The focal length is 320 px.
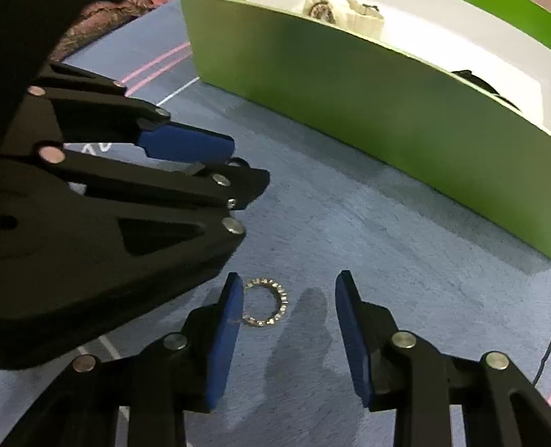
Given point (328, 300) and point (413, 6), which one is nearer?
point (328, 300)

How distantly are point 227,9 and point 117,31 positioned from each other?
19.0 centimetres

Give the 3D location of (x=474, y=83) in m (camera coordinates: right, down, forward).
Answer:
(0.140, -0.097, 0.177)

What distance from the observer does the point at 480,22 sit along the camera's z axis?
0.20 m

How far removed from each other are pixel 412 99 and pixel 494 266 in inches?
3.93

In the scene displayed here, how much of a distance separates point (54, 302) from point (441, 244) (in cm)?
16.2

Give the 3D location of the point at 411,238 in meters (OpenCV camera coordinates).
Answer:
(0.069, 0.008, 0.151)

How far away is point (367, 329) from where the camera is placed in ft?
0.28

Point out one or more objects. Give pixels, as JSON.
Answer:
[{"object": "silver beaded ring", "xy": [265, 303]}]

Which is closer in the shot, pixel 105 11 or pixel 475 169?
pixel 475 169

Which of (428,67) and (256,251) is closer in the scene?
(428,67)

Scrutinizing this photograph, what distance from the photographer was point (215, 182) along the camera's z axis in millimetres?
106

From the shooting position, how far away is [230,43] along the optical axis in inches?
6.11

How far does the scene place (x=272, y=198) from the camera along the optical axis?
16.3 centimetres

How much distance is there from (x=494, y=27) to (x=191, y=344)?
330 mm

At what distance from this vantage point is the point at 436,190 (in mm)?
162

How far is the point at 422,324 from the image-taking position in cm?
13.3

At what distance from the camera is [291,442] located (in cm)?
11.3
